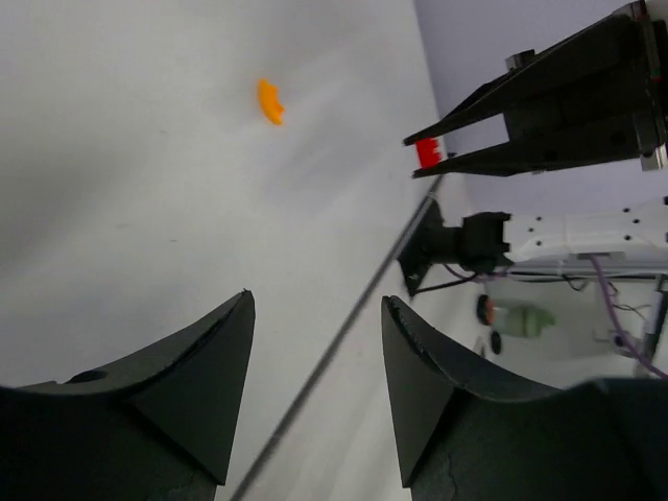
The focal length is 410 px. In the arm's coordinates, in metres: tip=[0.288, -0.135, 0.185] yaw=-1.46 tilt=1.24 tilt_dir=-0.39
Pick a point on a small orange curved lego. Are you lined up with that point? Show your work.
Small orange curved lego: pixel (267, 93)
Going straight down, the gripper lands at: (92, 294)
Offset right in the picture ~ 0.144 m
Offset up in the picture ~ 0.189 m
Picture right, in the arm's axes = (cos(yaw), sin(yaw)) = (cos(-1.46), sin(-1.46)) = (0.111, -0.994)
Picture up, in the arm's axes = (-sin(yaw), cos(yaw)) = (0.994, 0.111)
Move = offset right * picture right + offset up * picture up = 0.144 * (0.111, -0.994) + 0.189 * (0.994, 0.111) = (0.204, -0.122) m
Goal = tip + move = (0.288, -0.135) + (0.204, -0.122) = (0.492, -0.257) m
Distance to move = sqrt(0.204**2 + (-0.122)**2) = 0.238 m
Lined up (within 0.02 m)? 0.238 >= 0.02, so no
